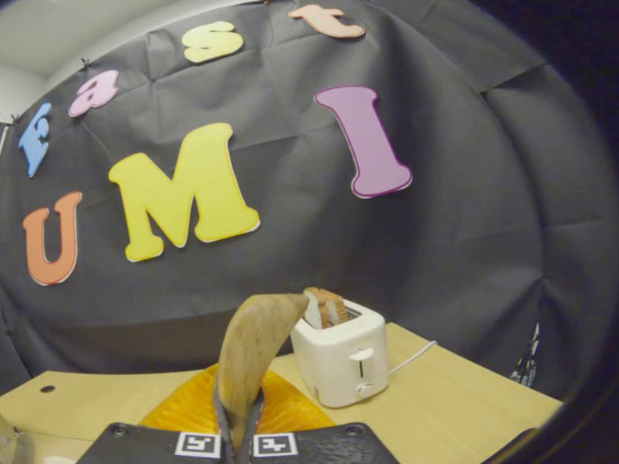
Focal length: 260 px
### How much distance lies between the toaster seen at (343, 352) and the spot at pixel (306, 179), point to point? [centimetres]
Approximately 39.6 centimetres

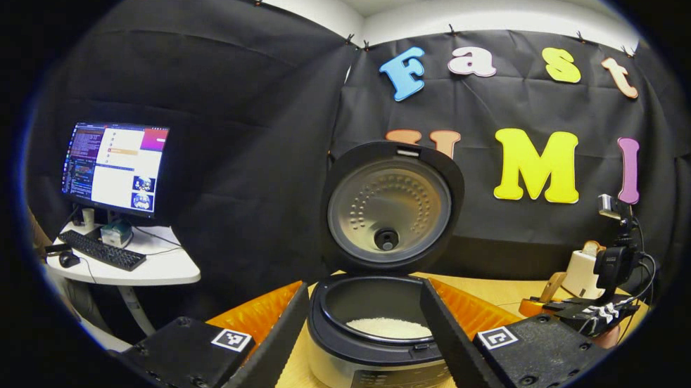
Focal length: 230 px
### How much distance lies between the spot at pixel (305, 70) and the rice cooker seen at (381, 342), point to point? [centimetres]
Approximately 114.7 centimetres

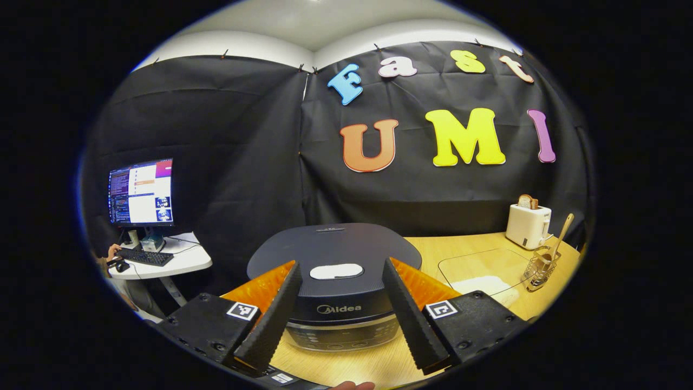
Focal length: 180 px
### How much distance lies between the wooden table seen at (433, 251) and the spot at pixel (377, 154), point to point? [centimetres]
Approximately 52.1 centimetres

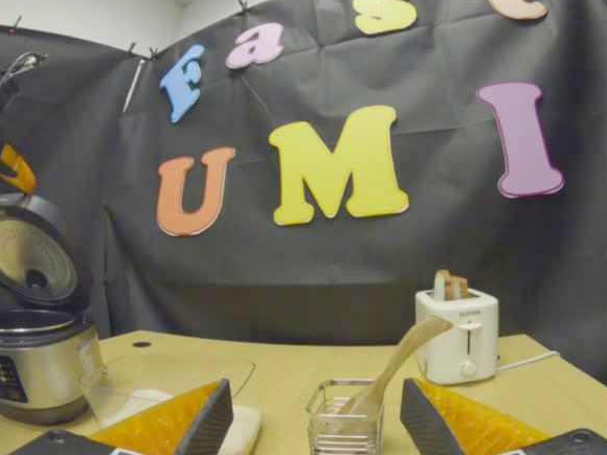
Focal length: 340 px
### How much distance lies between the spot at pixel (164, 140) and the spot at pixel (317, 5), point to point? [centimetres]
Approximately 79.2 centimetres

